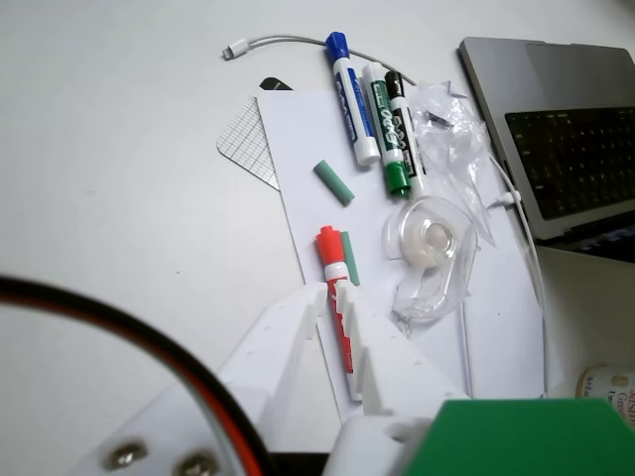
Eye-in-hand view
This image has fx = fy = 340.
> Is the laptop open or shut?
Open
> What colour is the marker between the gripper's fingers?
Red and white
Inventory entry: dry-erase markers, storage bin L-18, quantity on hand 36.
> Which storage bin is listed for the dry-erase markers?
The dry-erase markers are listed in storage bin L-18.
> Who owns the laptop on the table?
The photo can't show who owns the laptop.
> Figure out whether point <143, 274> or the white sheet near <299, 169> is nearer the camera.
Point <143, 274>.
